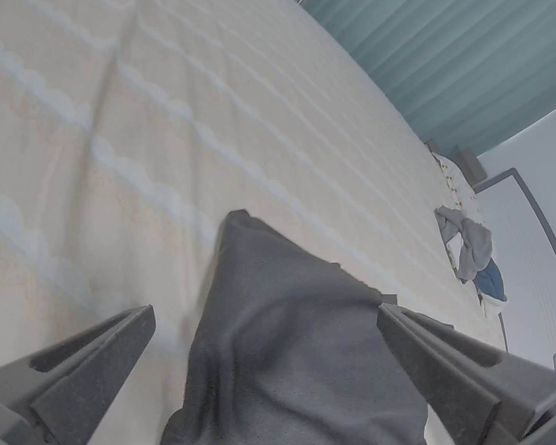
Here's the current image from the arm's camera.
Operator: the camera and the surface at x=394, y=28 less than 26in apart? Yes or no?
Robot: No.
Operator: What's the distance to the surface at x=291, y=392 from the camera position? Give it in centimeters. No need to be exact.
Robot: About 12cm.
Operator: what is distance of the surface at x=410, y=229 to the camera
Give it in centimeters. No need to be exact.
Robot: About 46cm.
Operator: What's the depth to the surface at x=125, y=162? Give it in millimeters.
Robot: About 133mm.
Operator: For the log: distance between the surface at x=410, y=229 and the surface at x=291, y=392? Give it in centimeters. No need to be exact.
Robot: About 43cm.
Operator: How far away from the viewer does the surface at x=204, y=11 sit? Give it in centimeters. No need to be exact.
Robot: About 27cm.
